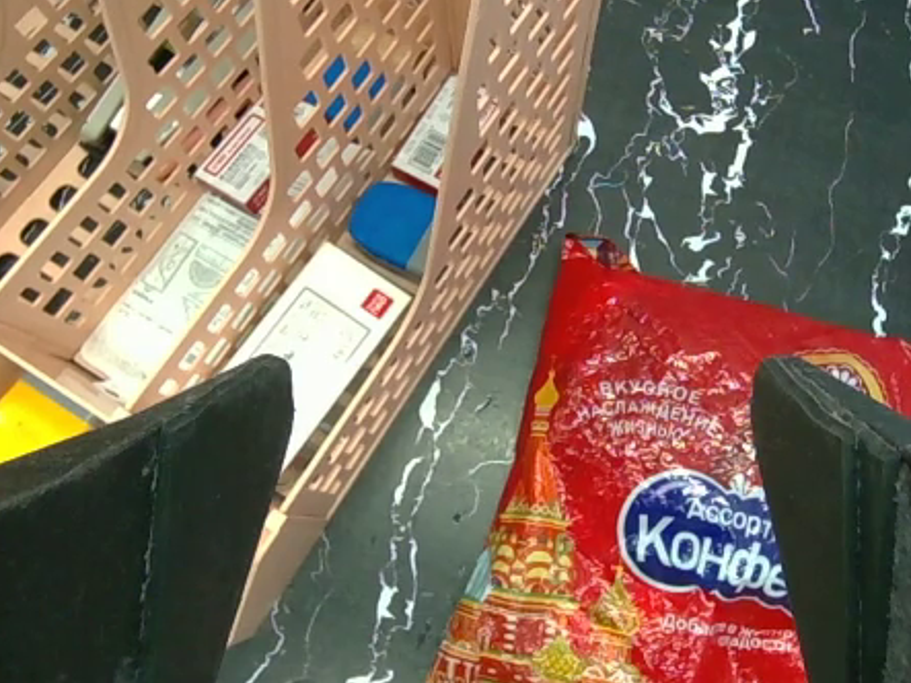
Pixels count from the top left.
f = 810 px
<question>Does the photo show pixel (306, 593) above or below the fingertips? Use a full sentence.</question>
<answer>In the photo, pixel (306, 593) is below the fingertips.</answer>
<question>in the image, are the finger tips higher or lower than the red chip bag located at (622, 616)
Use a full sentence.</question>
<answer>In the image, the finger tips appear higher than the red chip bag located at (622, 616).</answer>
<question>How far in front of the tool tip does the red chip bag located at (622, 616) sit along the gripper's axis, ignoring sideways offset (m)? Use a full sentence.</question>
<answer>Looking down the gripper's axis, the fingertips are behind the red chip bag located at (622, 616) by 0.036m.</answer>
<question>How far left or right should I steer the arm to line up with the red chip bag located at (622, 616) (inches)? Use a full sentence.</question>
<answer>For the fingers to line up with the red chip bag located at (622, 616), the hand should shift 1.4in right.</answer>
